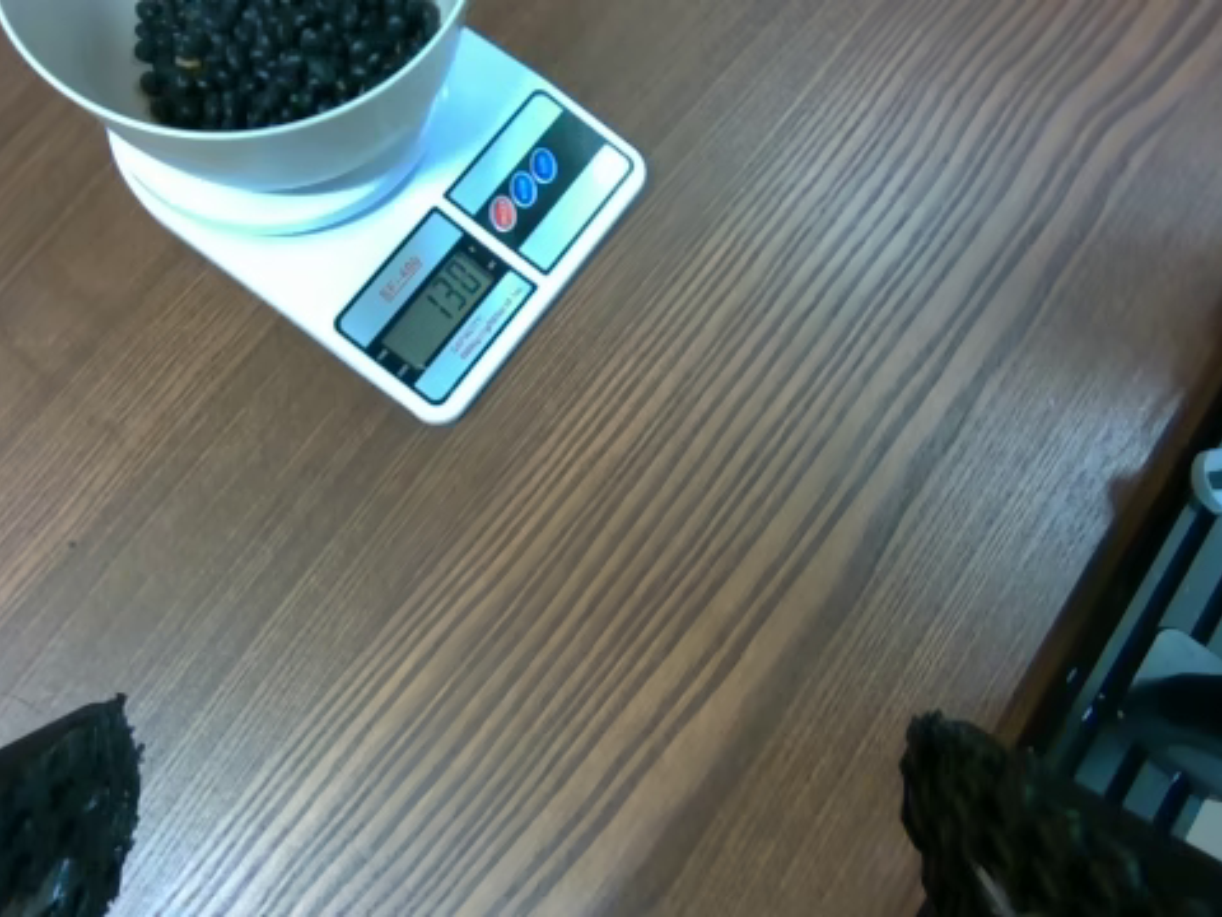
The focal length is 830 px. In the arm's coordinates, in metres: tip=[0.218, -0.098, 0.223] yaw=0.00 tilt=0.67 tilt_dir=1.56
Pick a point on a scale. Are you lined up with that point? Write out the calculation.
Scale: at (416, 258)
Spot straight below the gripper: (530, 675)
Gap right in the picture ≈ -0.049 m
Gap up in the picture ≈ 0.165 m
Picture right, in the arm's axes = (cos(yaw), sin(yaw)) = (cos(0.00), sin(0.00)) = (1.000, 0.000)
Picture up, in the arm's axes = (-sin(yaw), cos(yaw)) = (0.000, 1.000)
Move = gap right · picture right + gap up · picture up = -0.049 · (1.000, 0.000) + 0.165 · (0.000, 1.000) = (-0.049, 0.165) m
Target = tip + move = (0.218, -0.098) + (-0.049, 0.165) = (0.169, 0.067) m
Distance to move = √((-0.049)² + 0.165²) = 0.172 m
Lined up (within 0.02 m)? 0.172 ≥ 0.02, so no
